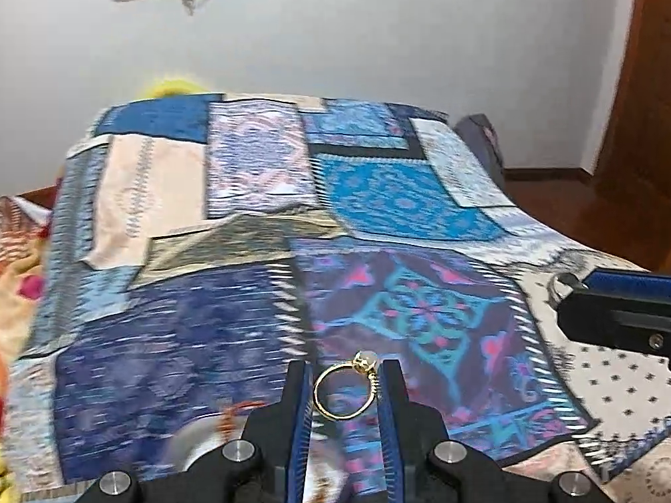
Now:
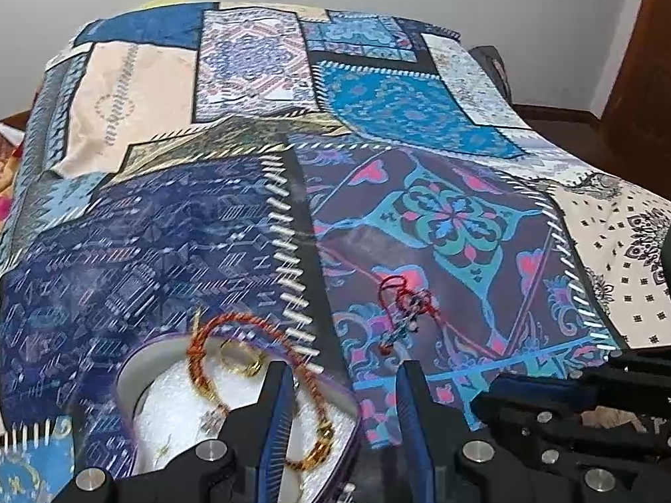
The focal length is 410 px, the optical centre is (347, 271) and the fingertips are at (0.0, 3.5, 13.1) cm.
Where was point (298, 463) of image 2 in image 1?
out of view
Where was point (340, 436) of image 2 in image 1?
[336, 485]
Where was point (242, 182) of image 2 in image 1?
[255, 289]
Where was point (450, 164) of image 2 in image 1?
[429, 260]
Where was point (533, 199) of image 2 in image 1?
[500, 286]
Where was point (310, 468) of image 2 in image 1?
out of view
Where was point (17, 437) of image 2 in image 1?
[73, 490]
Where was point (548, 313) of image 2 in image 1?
[510, 385]
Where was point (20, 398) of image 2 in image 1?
[80, 459]
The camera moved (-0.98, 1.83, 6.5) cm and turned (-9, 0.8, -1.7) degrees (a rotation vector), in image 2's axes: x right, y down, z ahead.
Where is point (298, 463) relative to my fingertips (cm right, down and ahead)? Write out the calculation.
Same point in image 1: out of view, so can't triangulate
Depth ≈ 14.0 cm
Right of the camera ≈ -1.8 cm
Down from the camera ≈ 7.2 cm
Offset = (right, down, depth) - fingertips = (-1.8, 7.2, 14.0) - (0.0, 3.5, 13.1) = (-1.8, 3.7, 0.9) cm
Between the fingers? no
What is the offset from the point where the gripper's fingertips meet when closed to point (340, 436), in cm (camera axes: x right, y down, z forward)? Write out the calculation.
Same point in image 1: (336, 485)
Lens distortion: too large to triangulate
Depth ≈ 14.5 cm
Right of the camera ≈ -0.3 cm
Down from the camera ≈ 6.2 cm
Offset = (right, down, depth) - fingertips = (-0.3, 6.2, 14.5) - (0.0, 3.5, 13.1) = (-0.3, 2.7, 1.4) cm
Between the fingers? no
